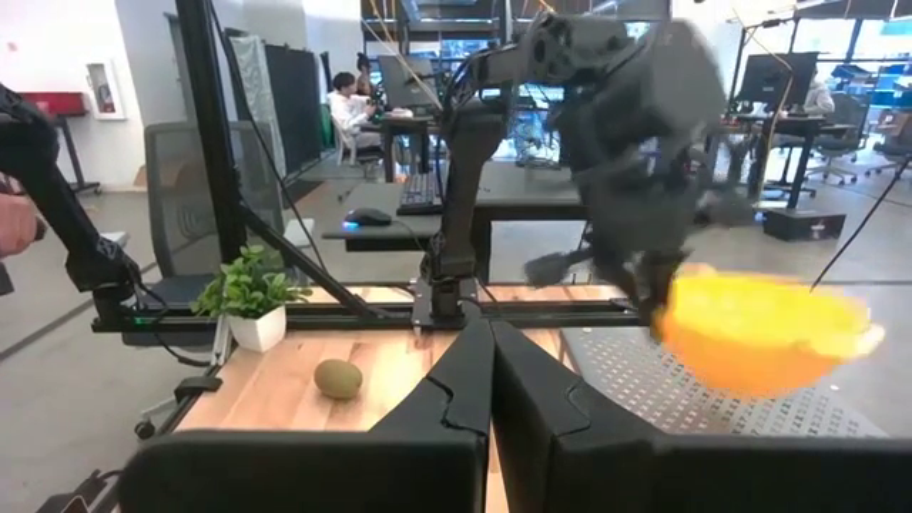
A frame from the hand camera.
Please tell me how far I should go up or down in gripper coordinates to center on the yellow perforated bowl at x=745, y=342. down: 111 mm
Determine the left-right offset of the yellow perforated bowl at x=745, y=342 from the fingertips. right: 194 mm
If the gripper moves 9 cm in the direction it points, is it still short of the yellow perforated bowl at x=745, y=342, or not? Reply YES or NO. YES
